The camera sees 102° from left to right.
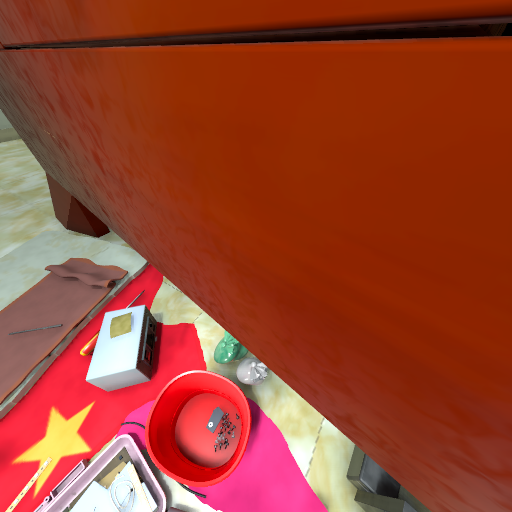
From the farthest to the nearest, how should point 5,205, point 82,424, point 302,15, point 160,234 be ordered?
point 5,205 → point 82,424 → point 160,234 → point 302,15

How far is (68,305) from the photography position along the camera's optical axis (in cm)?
63.3

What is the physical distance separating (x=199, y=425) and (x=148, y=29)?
1.929 feet

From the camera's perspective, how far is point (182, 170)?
0.602 feet

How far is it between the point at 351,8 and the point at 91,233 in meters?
1.10

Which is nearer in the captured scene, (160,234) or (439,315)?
(439,315)

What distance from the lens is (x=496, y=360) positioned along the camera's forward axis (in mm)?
97

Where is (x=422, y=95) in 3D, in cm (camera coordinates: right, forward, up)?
(5.4, 6.7, 5.2)

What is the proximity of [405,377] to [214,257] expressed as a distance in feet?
0.65

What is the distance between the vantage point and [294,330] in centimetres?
21.0

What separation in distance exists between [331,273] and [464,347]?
72mm

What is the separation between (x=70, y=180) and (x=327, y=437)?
36.22 inches

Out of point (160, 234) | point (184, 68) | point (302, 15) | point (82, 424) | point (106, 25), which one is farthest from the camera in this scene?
point (82, 424)

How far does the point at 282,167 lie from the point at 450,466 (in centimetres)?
26.1

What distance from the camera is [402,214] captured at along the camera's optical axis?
0.09 metres

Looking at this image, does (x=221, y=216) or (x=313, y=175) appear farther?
(x=221, y=216)

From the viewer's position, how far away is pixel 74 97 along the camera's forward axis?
0.826ft

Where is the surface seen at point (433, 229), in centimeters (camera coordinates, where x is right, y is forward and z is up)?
(7.2, 8.5, 1.1)

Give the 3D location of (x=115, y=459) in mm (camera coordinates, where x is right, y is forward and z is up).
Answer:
(-272, 403, -394)

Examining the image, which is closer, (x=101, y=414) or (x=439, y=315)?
(x=439, y=315)

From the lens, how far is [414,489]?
0.23 m

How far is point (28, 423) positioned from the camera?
44.7cm

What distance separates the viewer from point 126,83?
16.7cm
